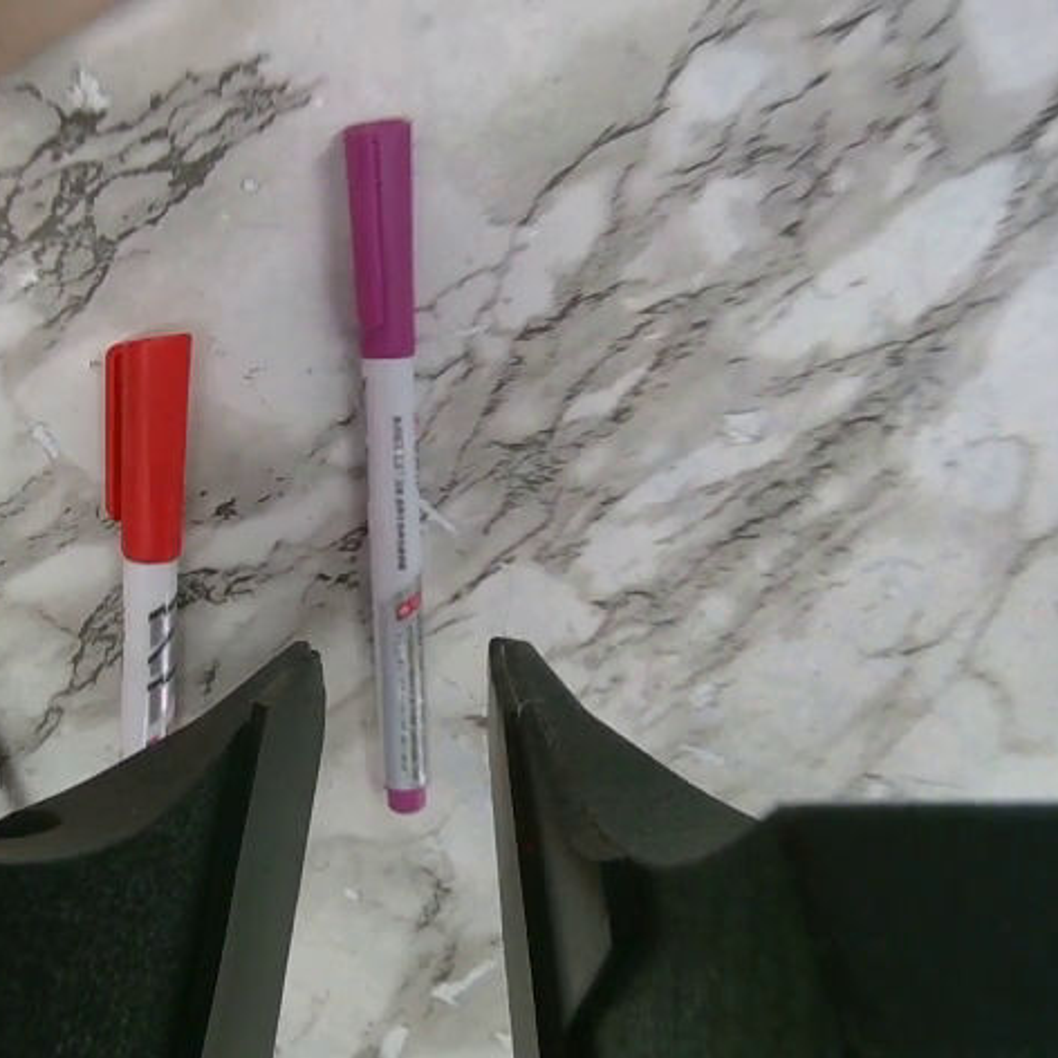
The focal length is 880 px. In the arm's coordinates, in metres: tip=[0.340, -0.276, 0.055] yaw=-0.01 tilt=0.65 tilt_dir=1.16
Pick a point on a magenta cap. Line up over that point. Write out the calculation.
Magenta cap: pixel (379, 146)
Going straight down, the gripper lands at: (356, 589)
Gap right in the picture ≈ 0.004 m
Gap up in the picture ≈ 0.084 m
Picture right, in the arm's axes = (cos(yaw), sin(yaw)) = (cos(-0.01), sin(-0.01)) = (1.000, -0.010)
Picture up, in the arm's axes = (-sin(yaw), cos(yaw)) = (0.010, 1.000)
Move = gap right · picture right + gap up · picture up = 0.004 · (1.000, -0.010) + 0.084 · (0.010, 1.000) = (0.005, 0.084) m
Goal = tip + move = (0.340, -0.276) + (0.005, 0.084) = (0.345, -0.192) m
Distance to move = √(0.005² + 0.084²) = 0.084 m
Lined up to begin with (within 0.02 m)? 0.084 ≥ 0.02, so no
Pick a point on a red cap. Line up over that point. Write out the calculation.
Red cap: pixel (146, 370)
Going straight down, the gripper lands at: (356, 589)
Gap right in the picture ≈ -0.037 m
Gap up in the picture ≈ 0.048 m
Picture right, in the arm's axes = (cos(yaw), sin(yaw)) = (cos(-0.01), sin(-0.01)) = (1.000, -0.010)
Picture up, in the arm's axes = (-sin(yaw), cos(yaw)) = (0.010, 1.000)
Move = gap right · picture right + gap up · picture up = -0.037 · (1.000, -0.010) + 0.048 · (0.010, 1.000) = (-0.037, 0.048) m
Goal = tip + move = (0.340, -0.276) + (-0.037, 0.048) = (0.303, -0.228) m
Distance to move = √((-0.037)² + 0.048²) = 0.061 m
Lined up to begin with (within 0.02 m)? 0.061 ≥ 0.02, so no
